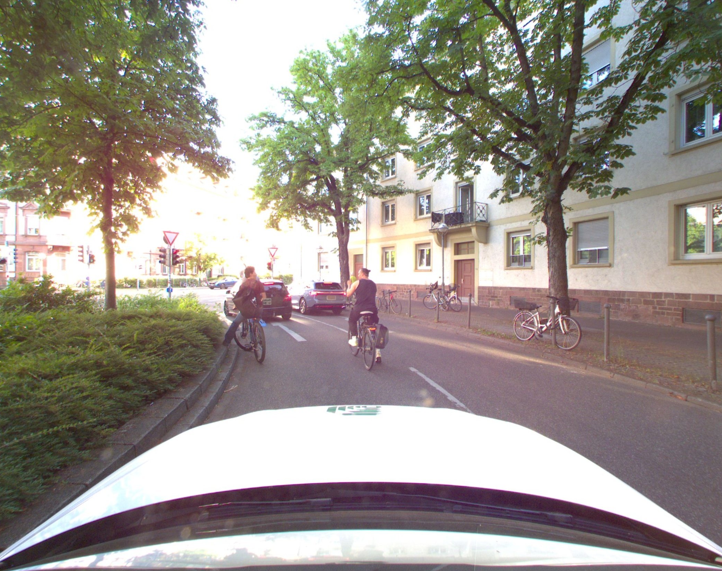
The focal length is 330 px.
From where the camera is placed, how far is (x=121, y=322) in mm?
5722

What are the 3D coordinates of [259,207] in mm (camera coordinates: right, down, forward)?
(-5800, -4363, 18743)

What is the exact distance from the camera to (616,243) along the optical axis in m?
11.1

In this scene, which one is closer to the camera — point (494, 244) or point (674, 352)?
point (674, 352)

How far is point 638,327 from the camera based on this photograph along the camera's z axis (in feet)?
31.3

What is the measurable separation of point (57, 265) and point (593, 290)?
46.2 meters

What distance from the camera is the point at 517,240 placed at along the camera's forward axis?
593 inches

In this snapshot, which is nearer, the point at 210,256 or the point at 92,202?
the point at 92,202

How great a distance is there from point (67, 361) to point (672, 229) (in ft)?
44.2

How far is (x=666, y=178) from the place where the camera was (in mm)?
9773

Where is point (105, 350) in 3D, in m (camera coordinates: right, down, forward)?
(-2.97, 0.74, 3.79)

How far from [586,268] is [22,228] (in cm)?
4775

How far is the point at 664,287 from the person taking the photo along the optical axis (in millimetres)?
9876

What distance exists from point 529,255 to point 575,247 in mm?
2006

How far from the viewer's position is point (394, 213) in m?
21.6

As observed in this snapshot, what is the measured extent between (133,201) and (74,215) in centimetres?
3571

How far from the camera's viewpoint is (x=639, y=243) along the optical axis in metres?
10.5

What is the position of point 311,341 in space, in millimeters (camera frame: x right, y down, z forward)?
(-1253, 1348, 8262)

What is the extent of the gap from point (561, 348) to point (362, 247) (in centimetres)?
1800

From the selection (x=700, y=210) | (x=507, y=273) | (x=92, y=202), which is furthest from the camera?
(x=507, y=273)

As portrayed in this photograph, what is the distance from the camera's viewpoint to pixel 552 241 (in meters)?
9.17

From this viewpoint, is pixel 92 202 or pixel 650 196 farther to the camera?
pixel 650 196

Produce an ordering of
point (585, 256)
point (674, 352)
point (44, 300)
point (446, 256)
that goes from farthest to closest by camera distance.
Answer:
point (446, 256) → point (585, 256) → point (44, 300) → point (674, 352)
